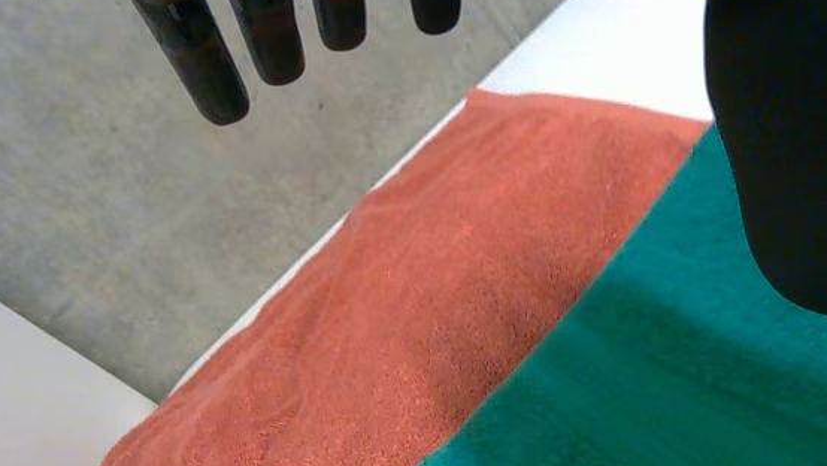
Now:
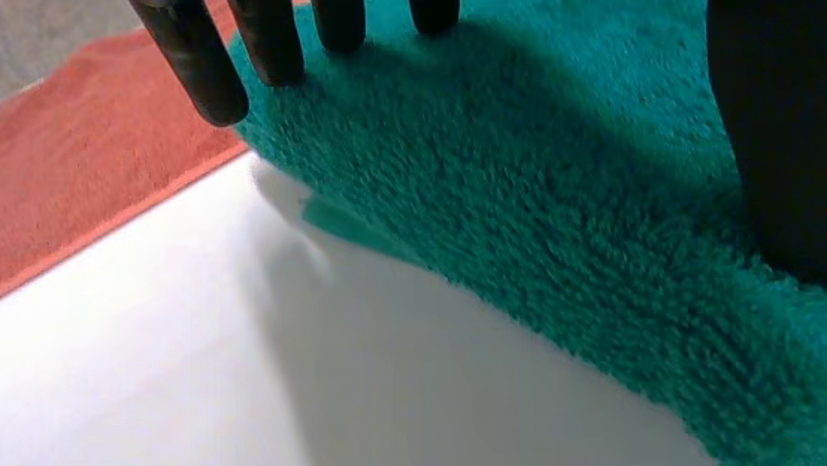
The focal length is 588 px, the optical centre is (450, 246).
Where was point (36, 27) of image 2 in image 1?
[311, 196]
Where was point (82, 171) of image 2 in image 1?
[446, 324]
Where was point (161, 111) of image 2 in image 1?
[497, 250]
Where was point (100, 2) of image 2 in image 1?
[356, 160]
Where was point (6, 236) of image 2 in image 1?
[407, 403]
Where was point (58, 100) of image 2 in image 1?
[371, 258]
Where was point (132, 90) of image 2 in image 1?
[444, 235]
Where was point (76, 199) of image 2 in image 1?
[461, 355]
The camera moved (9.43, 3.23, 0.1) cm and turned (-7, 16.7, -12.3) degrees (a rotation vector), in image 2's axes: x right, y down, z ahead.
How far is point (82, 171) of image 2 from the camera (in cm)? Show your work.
Match in image 1: (446, 324)
Lens distortion: small
Corrected for the turn = (446, 324) rotated by (7, -16.7, 12.3) degrees = (261, 232)
Shift in x = 261 − 82 = 179 px
Pixels from centre = 261 − 450 = -189 px
Depth = (focal length × move right − pixels from centre × move ahead) / shift = (588 × 9.43 − (-189) × 0.1) / 179 = (5544.84 − (-18.9)) / 179 = 5563.74 / 179 = 31.1 cm
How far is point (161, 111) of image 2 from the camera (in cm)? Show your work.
Match in image 1: (497, 250)
Lens distortion: small
Corrected for the turn = (497, 250) rotated by (7, -16.7, 12.3) degrees = (330, 169)
Shift in x = 330 − 161 = 169 px
Pixels from centre = 330 − 450 = -120 px
Depth = (focal length × move right − pixels from centre × move ahead) / shift = (588 × 9.43 − (-120) × 0.1) / 169 = (5544.84 − (-12)) / 169 = 5556.84 / 169 = 32.9 cm
